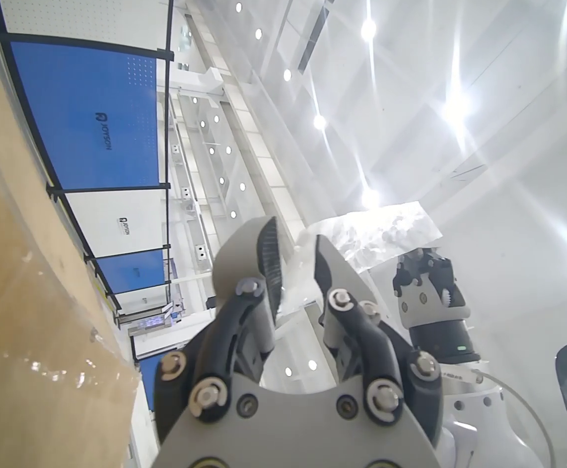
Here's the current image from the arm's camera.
the surface at x=109, y=157 distance from lens: 2.35m
3D dist the surface at x=109, y=157 to the surface at x=79, y=134: 0.31m
estimated depth of the surface at x=76, y=96: 1.83m
camera depth of the surface at x=135, y=256: 3.85m
measured depth of the surface at x=74, y=179: 2.40m
viewer distance to the surface at x=79, y=134: 2.07m
more distant: the surface at x=157, y=18 or the surface at x=150, y=248: the surface at x=150, y=248
